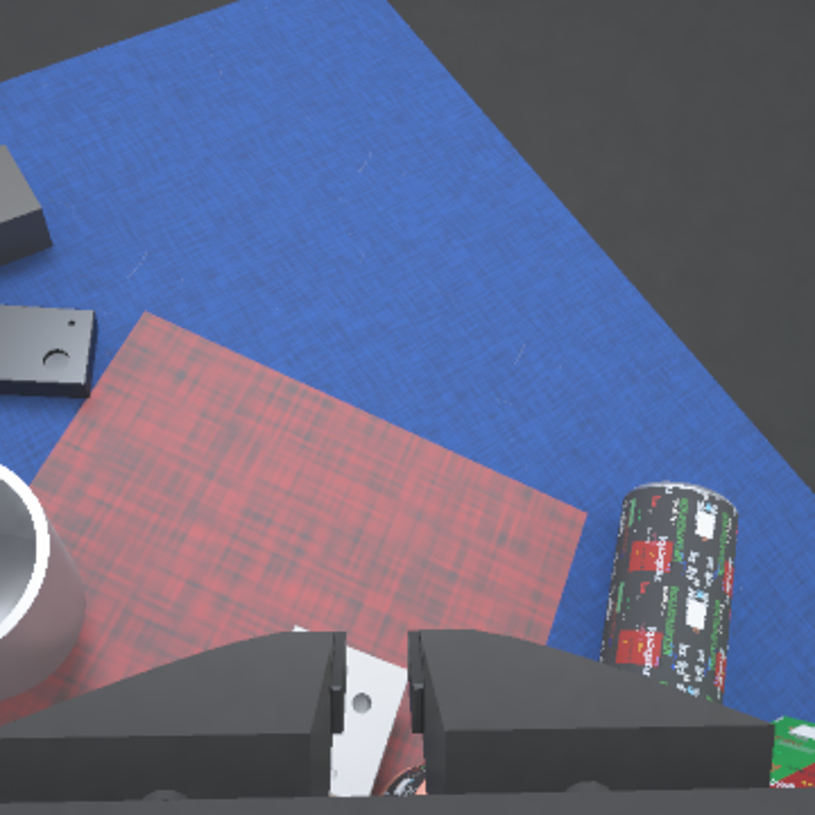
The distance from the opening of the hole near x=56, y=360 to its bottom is 0.5 centimeters.
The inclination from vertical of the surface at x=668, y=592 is 65°.
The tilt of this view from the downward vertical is 27°.
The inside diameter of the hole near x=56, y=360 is 1.4 centimeters.
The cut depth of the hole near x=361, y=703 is 1.2 centimeters.
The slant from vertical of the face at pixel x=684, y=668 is 86°.
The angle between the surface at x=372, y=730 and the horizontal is 0°.
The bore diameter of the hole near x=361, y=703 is 1.0 centimeters.
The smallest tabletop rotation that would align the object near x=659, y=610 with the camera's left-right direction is 75°.
